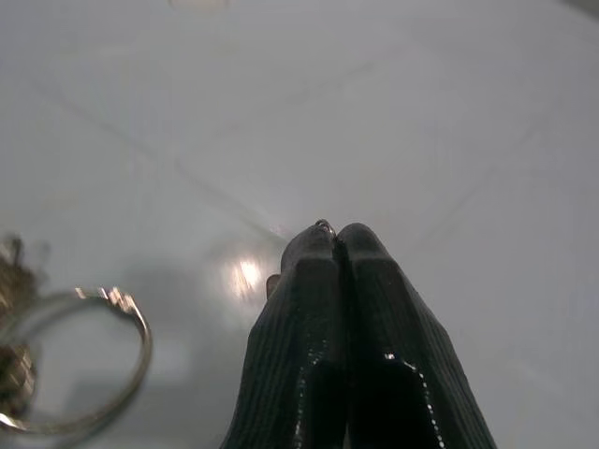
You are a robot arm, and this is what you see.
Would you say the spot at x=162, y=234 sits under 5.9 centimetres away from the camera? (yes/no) No
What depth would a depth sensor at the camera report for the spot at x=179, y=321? 11.7 centimetres
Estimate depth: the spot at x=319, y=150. 18.7 centimetres
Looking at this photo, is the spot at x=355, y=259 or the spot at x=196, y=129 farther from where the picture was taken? The spot at x=196, y=129
